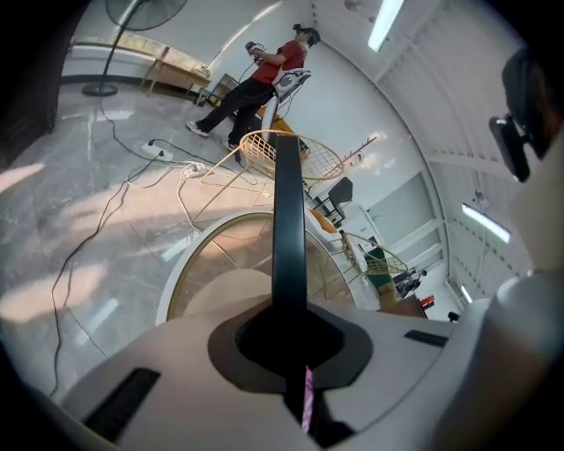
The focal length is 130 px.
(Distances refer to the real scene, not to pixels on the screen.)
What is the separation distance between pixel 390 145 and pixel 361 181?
1.035 m

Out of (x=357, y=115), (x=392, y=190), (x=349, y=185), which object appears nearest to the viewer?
(x=349, y=185)

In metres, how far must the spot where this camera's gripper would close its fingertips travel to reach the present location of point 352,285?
2.173

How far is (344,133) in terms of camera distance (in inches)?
89.31

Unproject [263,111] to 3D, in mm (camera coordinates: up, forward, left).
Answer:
(2355, 2194, 405)

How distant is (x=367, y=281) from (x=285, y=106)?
165.80 inches

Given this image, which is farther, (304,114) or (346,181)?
(304,114)

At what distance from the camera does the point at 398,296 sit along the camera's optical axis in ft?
9.305

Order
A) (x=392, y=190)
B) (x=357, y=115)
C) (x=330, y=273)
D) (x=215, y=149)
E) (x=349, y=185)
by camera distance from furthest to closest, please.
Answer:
(x=392, y=190)
(x=357, y=115)
(x=349, y=185)
(x=215, y=149)
(x=330, y=273)

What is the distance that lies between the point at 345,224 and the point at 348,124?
210.4 centimetres

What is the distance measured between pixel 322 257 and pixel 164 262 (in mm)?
655

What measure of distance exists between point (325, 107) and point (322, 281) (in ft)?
10.429

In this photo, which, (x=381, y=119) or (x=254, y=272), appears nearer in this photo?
(x=254, y=272)

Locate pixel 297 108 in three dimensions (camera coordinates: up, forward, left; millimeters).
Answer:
(2484, 2246, -285)

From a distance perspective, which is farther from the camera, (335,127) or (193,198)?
(335,127)

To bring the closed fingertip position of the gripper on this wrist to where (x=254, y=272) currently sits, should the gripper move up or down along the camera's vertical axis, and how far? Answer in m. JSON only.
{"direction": "down", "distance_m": 0.139}

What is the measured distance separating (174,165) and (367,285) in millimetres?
3518

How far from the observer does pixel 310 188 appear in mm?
2548

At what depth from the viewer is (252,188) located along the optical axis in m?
1.259

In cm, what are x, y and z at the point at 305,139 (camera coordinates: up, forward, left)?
(186.4, 252.5, -45.9)

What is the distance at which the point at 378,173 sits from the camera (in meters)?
2.410

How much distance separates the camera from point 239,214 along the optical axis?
0.910ft

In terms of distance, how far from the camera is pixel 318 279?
541 mm

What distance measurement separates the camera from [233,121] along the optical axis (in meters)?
2.150

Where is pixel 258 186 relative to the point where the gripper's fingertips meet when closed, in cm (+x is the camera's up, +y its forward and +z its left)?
(48.5, 126.1, 27.6)

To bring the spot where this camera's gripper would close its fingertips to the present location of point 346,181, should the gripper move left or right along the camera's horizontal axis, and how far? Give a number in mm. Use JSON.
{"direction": "right", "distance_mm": 931}

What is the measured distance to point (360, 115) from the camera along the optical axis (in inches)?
78.96
